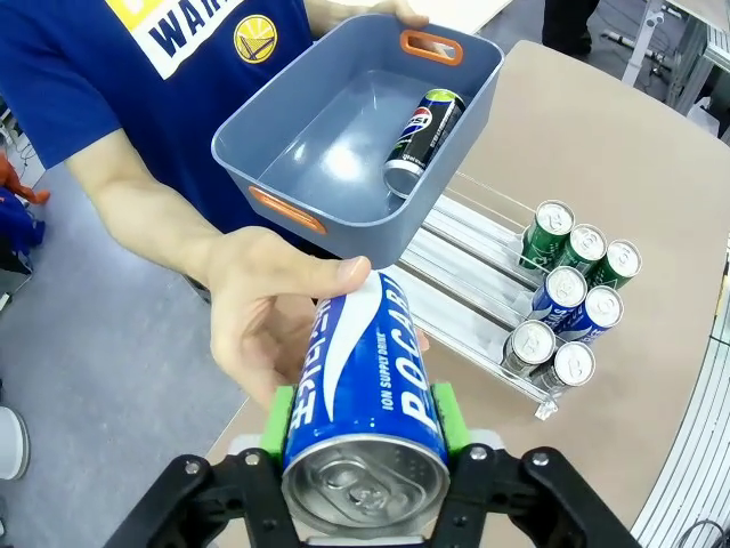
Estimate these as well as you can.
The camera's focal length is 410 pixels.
The vector from pixel (391,228) to the blue can at (367,365) has a length of 19.3cm.
The z-distance from the camera to pixel (622,372) is 52.4cm.
Looking at the blue can at (367,365) and pixel (710,388), the one further back is pixel (710,388).
The camera is separated from the dispenser at (468,268) by 61.4cm.
Measured point to point, pixel (710,388) and the dispenser at (468,268) are 58.9cm apart.
From the viewpoint of this photo, pixel (86,328) is 168.6cm away.
Measured from the camera, pixel (155,293) is 170.9cm away.
